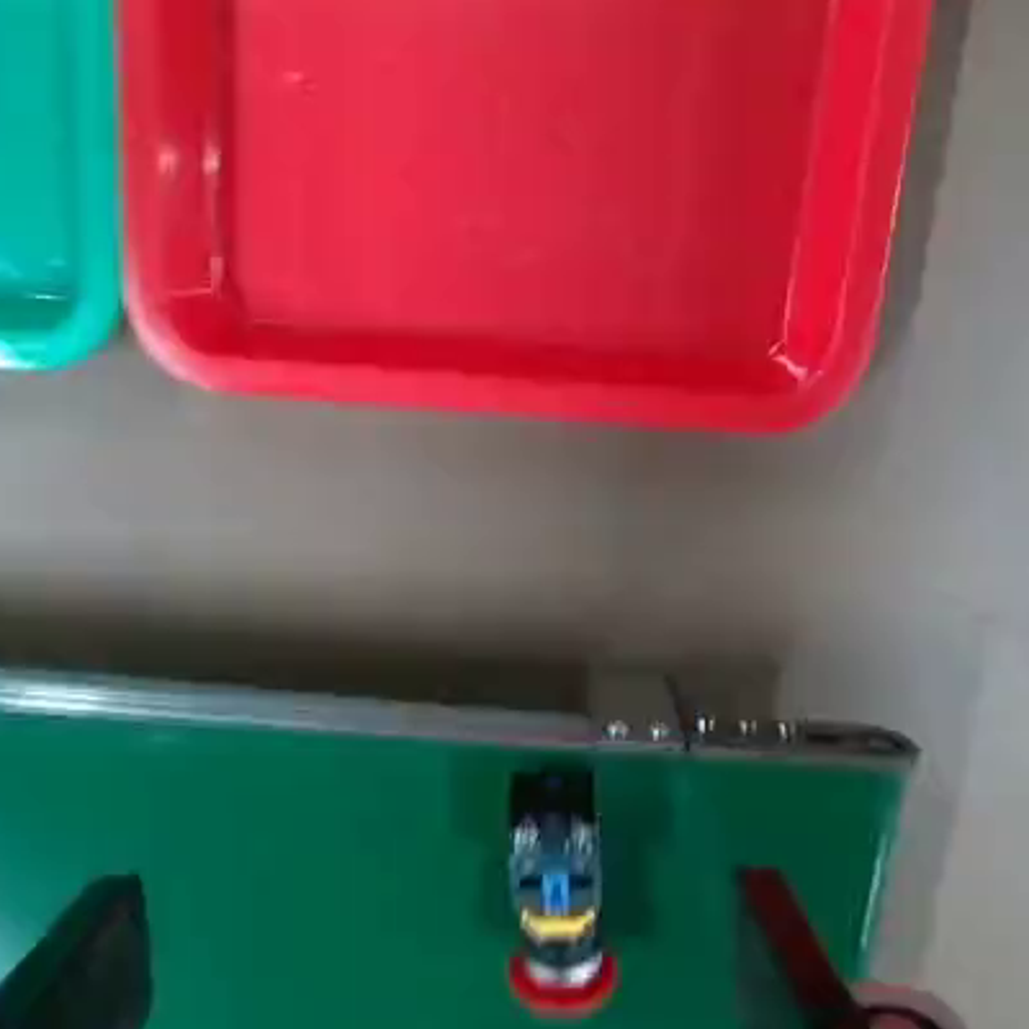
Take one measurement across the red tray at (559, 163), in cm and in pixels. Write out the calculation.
Actual size: about 26.1 cm
Edge pixels: (124, 168), (899, 168)
Size in the image = 899 - 124 = 775 px
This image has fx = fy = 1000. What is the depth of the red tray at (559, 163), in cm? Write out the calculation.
Distance = focal length * actual size / size in the image = 1000 * 26.1 / 775 = 33.7 cm
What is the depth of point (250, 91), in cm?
35.8
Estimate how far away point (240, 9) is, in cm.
35.1
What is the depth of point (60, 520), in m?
0.408
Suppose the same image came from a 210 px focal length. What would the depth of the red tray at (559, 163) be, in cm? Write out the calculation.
Distance = focal length * actual size / size in the image = 210 * 26.1 / 775 = 7.1 cm
